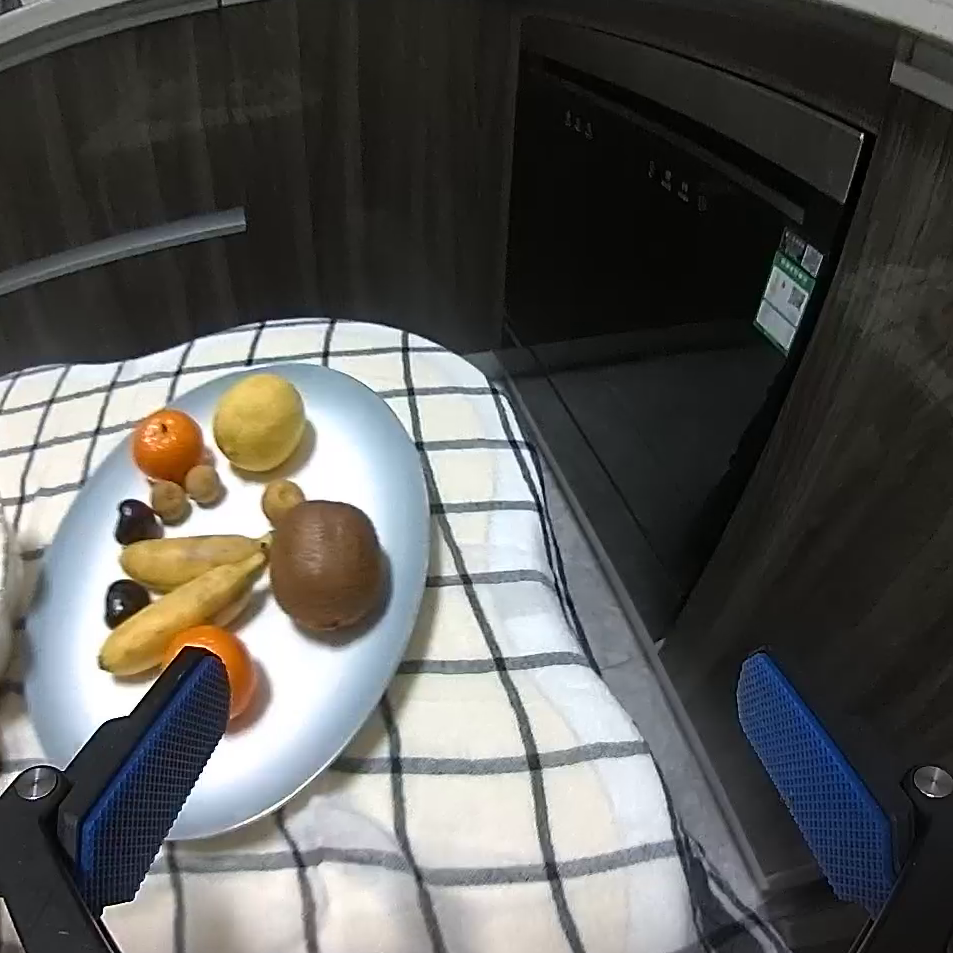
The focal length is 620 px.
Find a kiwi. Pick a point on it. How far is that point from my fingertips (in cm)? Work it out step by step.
Where the fingertips would meet: pixel (489, 640), depth ≈ 12.9 cm
Kiwi: pixel (326, 565), depth ≈ 27.4 cm
Ahead = object depth - fingertip depth = 27.4 - 12.9 = 14.5 cm
Right of the fingertips ≈ -7.3 cm
Down from the fingertips ≈ 0.7 cm
Distance = √(ahead² + right² + down²) = √(14.5² + (-7.3)² + 0.7²) = 16.2 cm
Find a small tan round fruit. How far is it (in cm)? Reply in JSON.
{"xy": [276, 492], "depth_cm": 33.0}
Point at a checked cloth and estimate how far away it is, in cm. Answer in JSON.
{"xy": [487, 894], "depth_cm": 21.5}
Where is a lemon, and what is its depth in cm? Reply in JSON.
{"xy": [260, 420], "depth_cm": 34.2}
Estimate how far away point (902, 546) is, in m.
0.332
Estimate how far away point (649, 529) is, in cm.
70.0
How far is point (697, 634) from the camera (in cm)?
62.5
